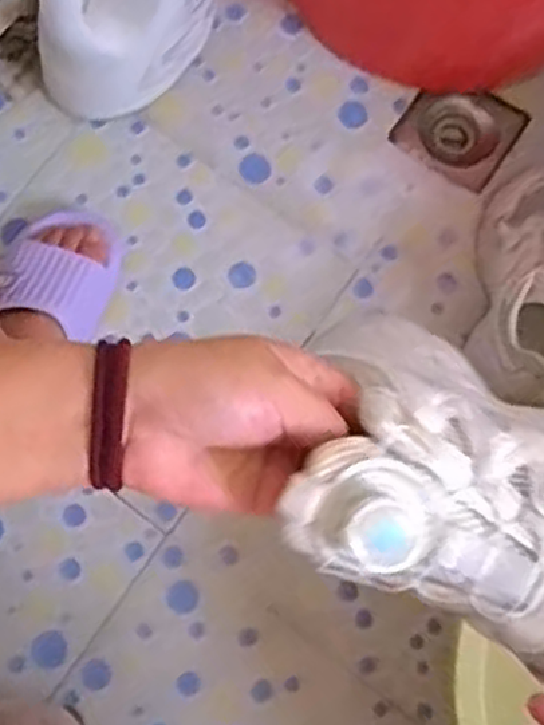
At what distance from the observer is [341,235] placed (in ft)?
2.858

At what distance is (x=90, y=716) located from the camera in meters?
0.768

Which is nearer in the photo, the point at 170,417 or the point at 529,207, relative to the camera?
the point at 170,417

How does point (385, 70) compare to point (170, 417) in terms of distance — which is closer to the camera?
point (170, 417)

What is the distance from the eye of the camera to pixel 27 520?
30.97 inches

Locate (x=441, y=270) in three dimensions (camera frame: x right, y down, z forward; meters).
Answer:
(0.151, -0.087, 0.873)

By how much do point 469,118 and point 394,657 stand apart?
50.2 centimetres

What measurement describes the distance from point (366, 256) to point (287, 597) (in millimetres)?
312

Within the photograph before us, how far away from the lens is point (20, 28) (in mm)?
858

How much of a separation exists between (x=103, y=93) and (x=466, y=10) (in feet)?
1.053

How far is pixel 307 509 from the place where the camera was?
0.343m

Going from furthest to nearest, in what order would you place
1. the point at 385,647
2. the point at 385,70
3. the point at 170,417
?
the point at 385,70, the point at 385,647, the point at 170,417

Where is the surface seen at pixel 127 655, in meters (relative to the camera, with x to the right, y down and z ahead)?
(-0.124, 0.246, 0.783)

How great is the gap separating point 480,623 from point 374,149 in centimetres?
59.9

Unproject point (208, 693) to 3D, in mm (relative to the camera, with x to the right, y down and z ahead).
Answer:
(-57, 273, 786)

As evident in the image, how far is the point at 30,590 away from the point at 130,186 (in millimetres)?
376

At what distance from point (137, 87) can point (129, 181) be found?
0.291 feet

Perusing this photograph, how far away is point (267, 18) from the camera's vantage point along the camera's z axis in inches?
35.67

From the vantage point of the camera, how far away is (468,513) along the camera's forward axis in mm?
363

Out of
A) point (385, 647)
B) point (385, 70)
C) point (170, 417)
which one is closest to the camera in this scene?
point (170, 417)

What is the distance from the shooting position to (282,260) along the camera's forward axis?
86.4 centimetres

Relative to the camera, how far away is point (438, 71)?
86.9 centimetres
